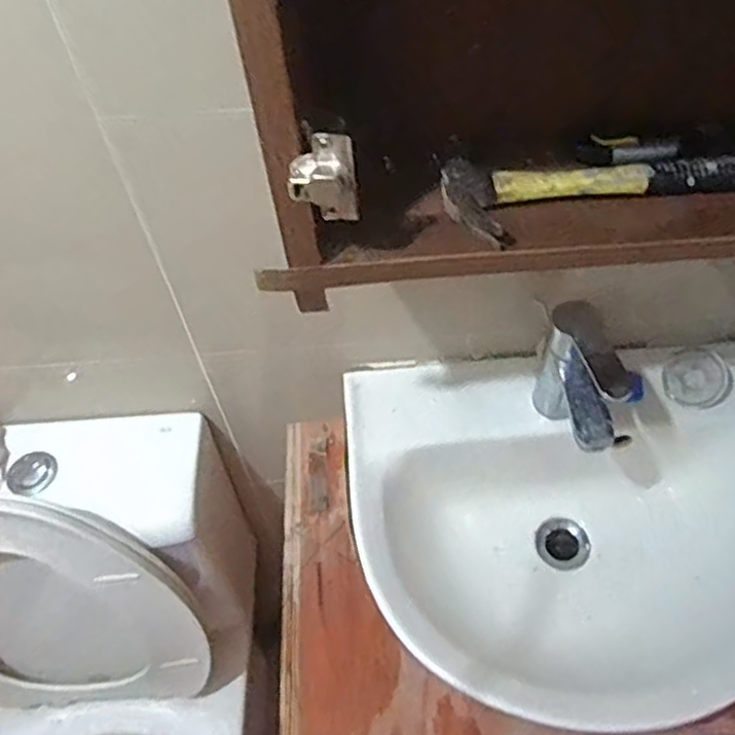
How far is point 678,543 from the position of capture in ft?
2.536

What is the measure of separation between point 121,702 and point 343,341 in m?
0.575

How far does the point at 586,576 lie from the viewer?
0.785 metres

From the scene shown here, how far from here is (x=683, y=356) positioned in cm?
75.4

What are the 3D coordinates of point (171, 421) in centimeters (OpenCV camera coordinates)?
(-23.1, 6.4, 85.8)

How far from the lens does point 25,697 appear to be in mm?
946

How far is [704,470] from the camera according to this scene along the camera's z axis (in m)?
0.773

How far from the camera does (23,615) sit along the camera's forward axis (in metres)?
0.867

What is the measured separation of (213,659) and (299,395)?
13.74 inches

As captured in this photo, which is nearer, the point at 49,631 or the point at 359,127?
the point at 359,127

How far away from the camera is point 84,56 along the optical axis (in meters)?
0.516

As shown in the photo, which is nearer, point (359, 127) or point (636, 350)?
point (359, 127)

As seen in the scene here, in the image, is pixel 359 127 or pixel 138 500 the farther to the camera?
pixel 138 500

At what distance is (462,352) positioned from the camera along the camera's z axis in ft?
2.598

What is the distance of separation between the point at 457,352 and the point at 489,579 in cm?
25.6

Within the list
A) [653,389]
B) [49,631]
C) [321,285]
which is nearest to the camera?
[321,285]

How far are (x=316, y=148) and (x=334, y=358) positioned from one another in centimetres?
43.3

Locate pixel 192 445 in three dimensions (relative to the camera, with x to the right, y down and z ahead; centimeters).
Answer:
(-20.1, 9.0, 83.7)

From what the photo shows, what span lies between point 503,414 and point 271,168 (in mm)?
441

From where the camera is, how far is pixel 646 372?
0.780m

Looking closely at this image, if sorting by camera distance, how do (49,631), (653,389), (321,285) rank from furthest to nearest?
(49,631) > (653,389) > (321,285)

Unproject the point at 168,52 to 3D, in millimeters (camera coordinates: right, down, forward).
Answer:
(-148, -234, 535)

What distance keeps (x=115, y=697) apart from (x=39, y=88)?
747mm
